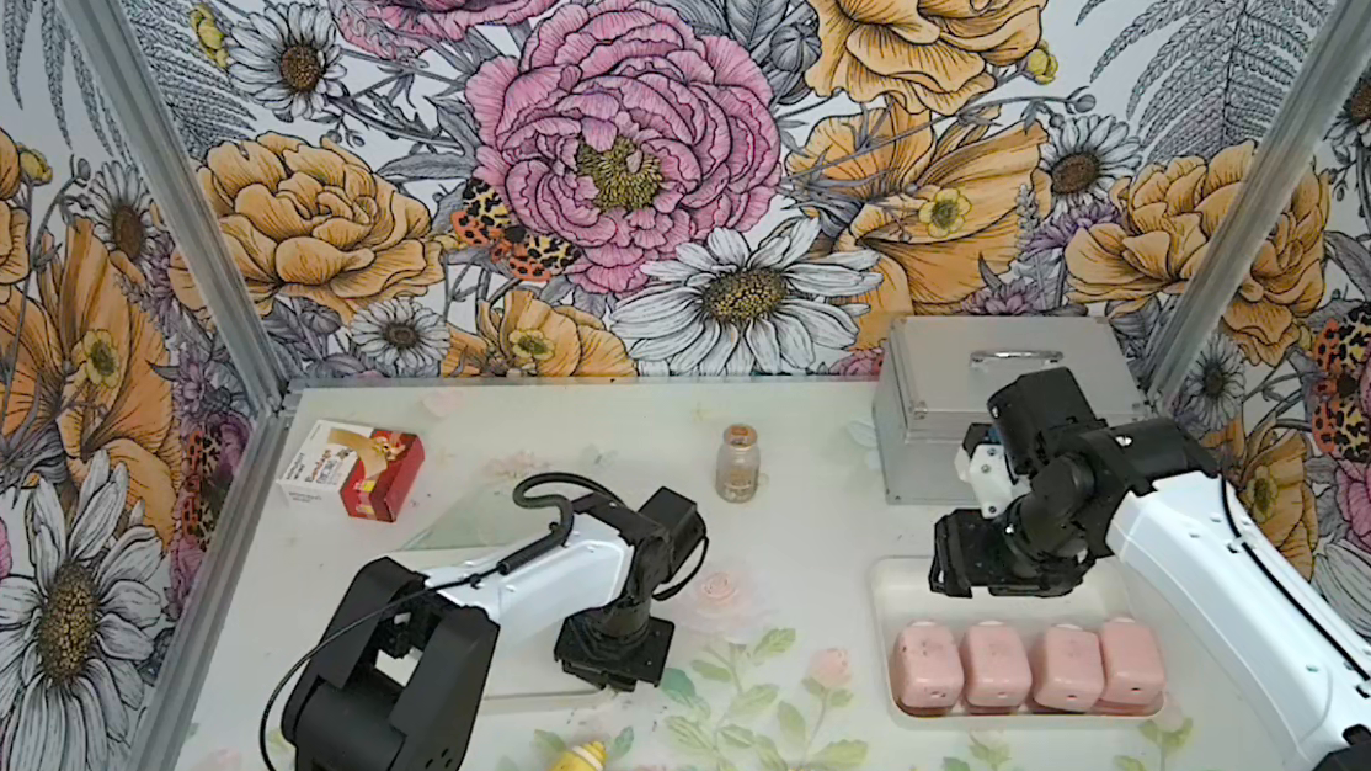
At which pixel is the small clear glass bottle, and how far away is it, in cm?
(739, 450), 105.5 cm
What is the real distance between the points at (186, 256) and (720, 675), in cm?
76.6
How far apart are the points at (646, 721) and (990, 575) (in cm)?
38.3
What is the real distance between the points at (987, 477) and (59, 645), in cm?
84.3
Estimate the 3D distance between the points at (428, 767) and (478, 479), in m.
0.637
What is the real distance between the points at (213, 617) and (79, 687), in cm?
16.7
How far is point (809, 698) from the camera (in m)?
0.957
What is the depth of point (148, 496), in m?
0.993
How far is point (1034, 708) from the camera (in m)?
0.920
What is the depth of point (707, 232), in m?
1.098
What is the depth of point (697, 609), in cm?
102.3
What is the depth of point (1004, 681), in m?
0.888
